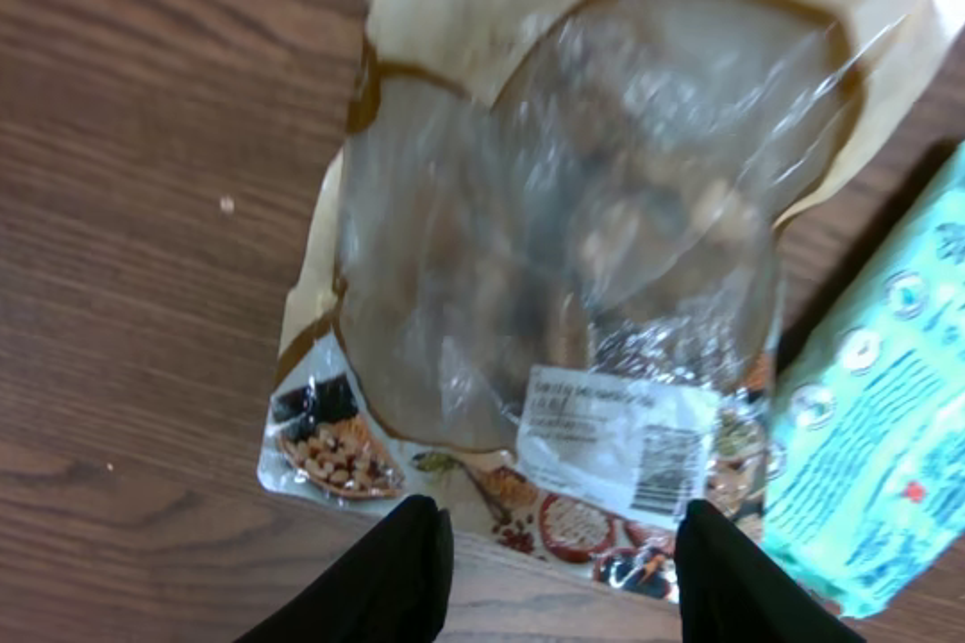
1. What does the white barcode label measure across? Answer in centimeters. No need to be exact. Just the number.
3
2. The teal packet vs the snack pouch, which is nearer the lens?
snack pouch
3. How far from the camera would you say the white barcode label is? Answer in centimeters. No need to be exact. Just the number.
13
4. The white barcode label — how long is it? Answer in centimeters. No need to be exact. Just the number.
4
